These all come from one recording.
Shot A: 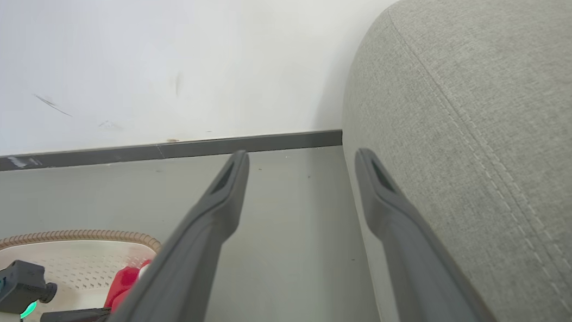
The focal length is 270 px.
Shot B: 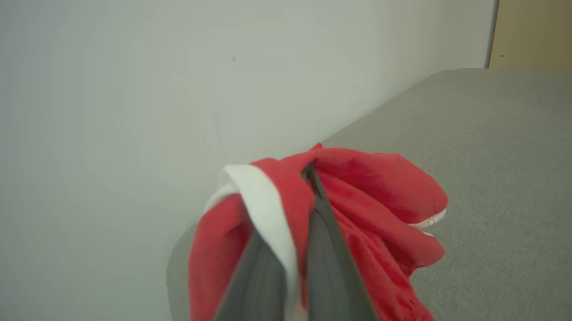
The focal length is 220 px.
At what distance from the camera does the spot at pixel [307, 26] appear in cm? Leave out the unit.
42
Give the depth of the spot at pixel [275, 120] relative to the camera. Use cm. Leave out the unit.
47
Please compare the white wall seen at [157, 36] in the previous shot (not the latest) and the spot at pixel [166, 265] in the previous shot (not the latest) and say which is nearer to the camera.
spot at pixel [166, 265] in the previous shot (not the latest)
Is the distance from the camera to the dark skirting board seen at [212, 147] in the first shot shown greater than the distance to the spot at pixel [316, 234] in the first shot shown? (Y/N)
Y
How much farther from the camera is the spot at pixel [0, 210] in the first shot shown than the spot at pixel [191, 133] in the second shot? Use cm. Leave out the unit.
13
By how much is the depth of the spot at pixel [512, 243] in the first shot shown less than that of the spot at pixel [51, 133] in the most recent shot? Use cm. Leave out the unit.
18
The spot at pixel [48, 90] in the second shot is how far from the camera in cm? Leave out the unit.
28
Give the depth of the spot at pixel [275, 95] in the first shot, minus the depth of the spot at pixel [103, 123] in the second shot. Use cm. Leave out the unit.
14
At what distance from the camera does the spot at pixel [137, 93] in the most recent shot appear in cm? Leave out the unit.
33
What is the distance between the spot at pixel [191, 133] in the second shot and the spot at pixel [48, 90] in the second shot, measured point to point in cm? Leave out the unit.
20
